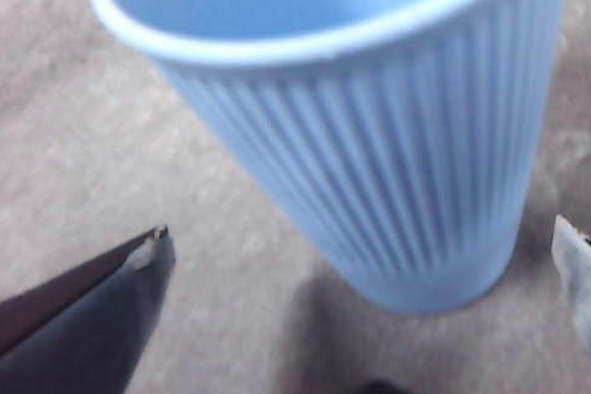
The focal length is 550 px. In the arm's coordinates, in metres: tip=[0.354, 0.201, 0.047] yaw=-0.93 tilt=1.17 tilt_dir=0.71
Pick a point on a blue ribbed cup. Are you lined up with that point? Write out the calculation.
Blue ribbed cup: pixel (347, 3)
Going straight down, the gripper lands at: (383, 293)
Error right in the image ≈ 0.002 m
Error up in the image ≈ 0.041 m
Image right, in the arm's axes = (cos(yaw), sin(yaw)) = (cos(-0.93), sin(-0.93)) = (0.598, -0.802)
Image up, in the arm's axes = (-sin(yaw), cos(yaw)) = (0.802, 0.598)
Move = error right × image right + error up × image up = 0.002 × (0.598, -0.802) + 0.041 × (0.802, 0.598) = (0.034, 0.023) m
Goal = tip + move = (0.354, 0.201) + (0.034, 0.023) = (0.388, 0.224) m
Length of the move = √(0.034² + 0.023²) = 0.041 m
Lined up (within 0.02 m)? 0.041 ≥ 0.02, so no
